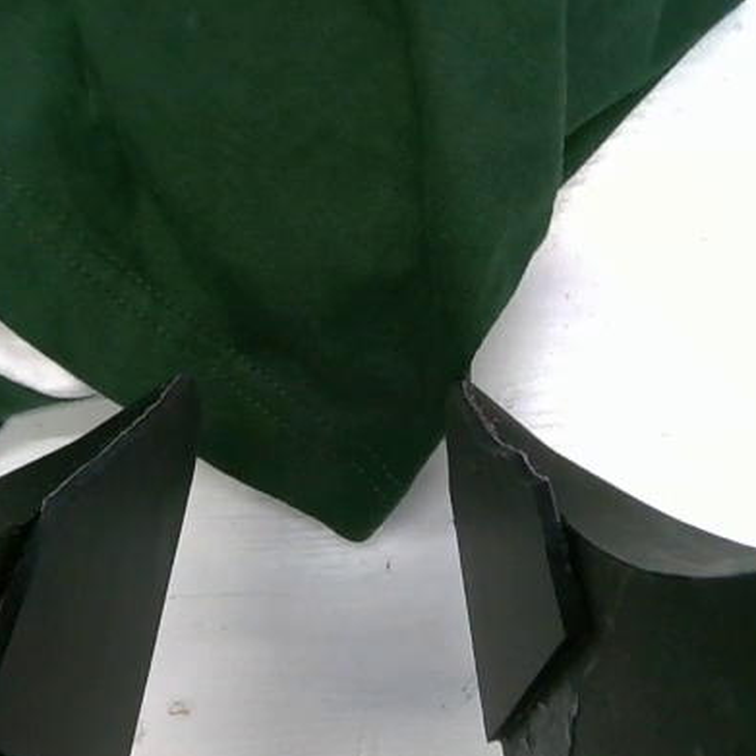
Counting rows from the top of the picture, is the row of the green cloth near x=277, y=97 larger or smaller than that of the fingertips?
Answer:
Smaller
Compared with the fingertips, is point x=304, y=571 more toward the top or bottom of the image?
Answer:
Bottom
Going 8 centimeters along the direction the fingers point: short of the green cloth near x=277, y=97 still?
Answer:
Nope
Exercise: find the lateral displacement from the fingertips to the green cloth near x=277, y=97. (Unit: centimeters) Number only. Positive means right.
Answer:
-1.0
